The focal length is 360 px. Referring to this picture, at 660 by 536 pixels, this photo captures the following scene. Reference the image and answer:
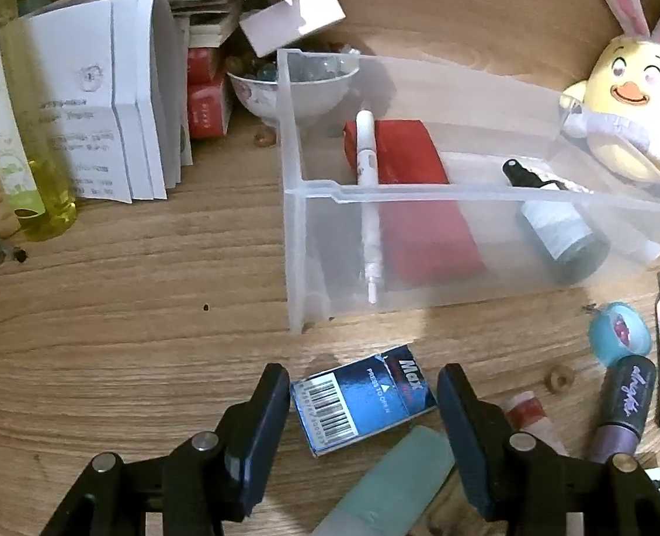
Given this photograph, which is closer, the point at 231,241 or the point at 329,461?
the point at 329,461

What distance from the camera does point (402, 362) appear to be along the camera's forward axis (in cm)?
12.3

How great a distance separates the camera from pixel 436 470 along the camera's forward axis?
0.345 ft

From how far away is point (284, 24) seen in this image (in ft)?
0.709

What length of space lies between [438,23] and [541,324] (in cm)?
30.2

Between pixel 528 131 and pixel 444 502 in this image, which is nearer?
pixel 444 502

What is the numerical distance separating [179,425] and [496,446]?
0.116 metres

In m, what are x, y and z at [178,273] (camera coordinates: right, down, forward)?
(-0.080, 0.002, 0.177)

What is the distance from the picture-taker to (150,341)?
149 millimetres

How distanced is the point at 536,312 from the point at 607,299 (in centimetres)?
6.8

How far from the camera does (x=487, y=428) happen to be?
7.5 centimetres

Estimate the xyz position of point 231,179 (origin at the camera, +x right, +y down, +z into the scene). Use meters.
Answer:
(-0.068, -0.060, 0.232)

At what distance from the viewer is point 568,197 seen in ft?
0.386

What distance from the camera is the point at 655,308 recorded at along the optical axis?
18.0 cm

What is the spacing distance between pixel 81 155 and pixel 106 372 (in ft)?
0.459

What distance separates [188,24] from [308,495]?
0.851 feet

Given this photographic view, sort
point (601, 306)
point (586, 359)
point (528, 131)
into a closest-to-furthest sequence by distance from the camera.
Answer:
point (586, 359)
point (601, 306)
point (528, 131)

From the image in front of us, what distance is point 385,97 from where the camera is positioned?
23.4cm

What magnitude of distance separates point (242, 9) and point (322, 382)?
0.258 metres

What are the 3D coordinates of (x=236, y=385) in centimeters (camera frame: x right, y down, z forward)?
(-3.9, 4.8, 13.9)

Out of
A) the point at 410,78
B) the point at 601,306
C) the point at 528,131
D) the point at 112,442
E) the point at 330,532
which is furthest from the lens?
the point at 528,131

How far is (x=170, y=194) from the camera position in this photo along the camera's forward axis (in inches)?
8.62

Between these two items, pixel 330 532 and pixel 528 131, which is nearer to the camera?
pixel 330 532
